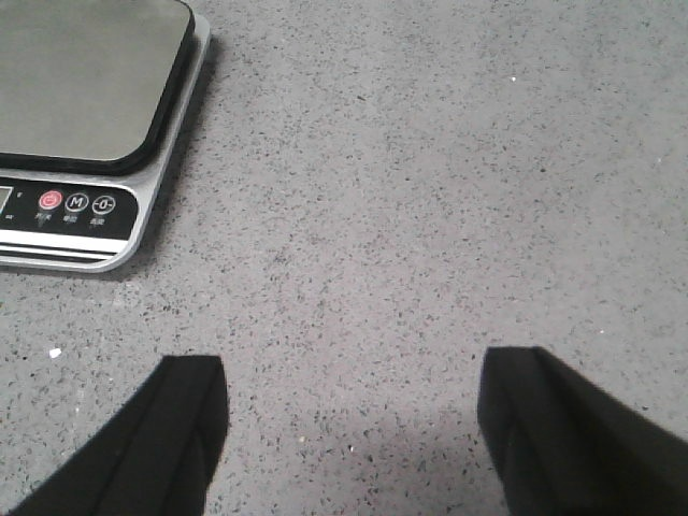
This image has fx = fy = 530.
Looking through the camera, the spot at <648, 410> is about 253 mm away.
The estimated depth of the spot at <667, 497> from the camera is 64 mm.
Seen from the camera, the spot at <317, 384> lies at a depth of 257 mm.
The depth of the spot at <453, 227> is 306 mm.
Between the spot at <634, 474> and the spot at <409, 268>, the one lying at greater depth is the spot at <409, 268>.
The spot at <409, 268> and the spot at <634, 474> are 223 mm apart.
Measured in 3D, the distance from the spot at <667, 497> to the spot at <648, 410> is 222 mm.
The range from the camera to the spot at <85, 439> is 243 mm.
